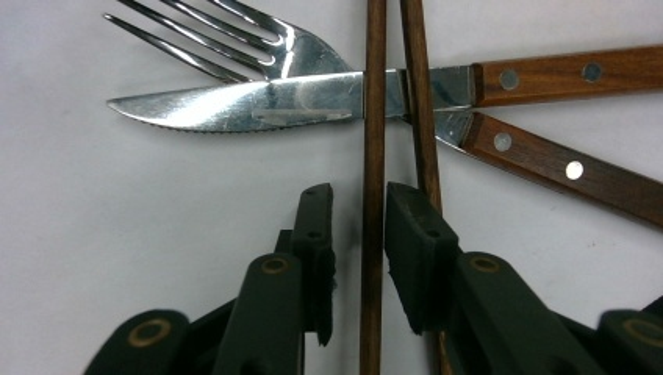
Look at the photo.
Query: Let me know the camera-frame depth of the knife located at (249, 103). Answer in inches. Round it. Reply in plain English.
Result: 4 inches from the camera.
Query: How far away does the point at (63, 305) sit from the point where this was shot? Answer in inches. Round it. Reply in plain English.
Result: About 4 inches from the camera.
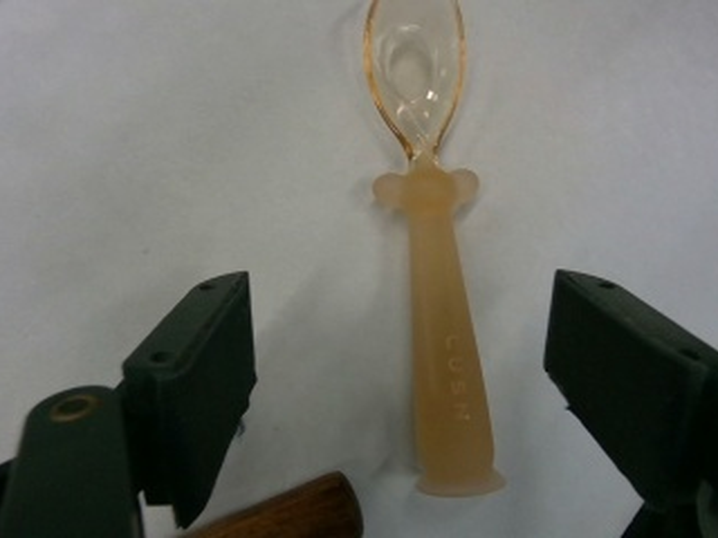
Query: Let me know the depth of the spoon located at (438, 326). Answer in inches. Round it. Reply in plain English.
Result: 5 inches from the camera.
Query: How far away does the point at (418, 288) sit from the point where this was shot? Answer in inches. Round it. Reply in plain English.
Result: About 5 inches from the camera.
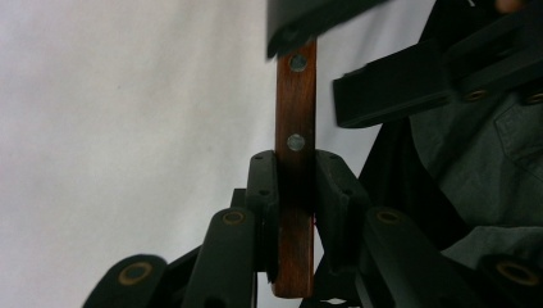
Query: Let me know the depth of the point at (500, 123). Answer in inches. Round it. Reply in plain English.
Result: 8 inches from the camera.
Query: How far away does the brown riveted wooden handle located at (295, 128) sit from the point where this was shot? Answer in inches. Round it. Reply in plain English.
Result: About 3 inches from the camera.
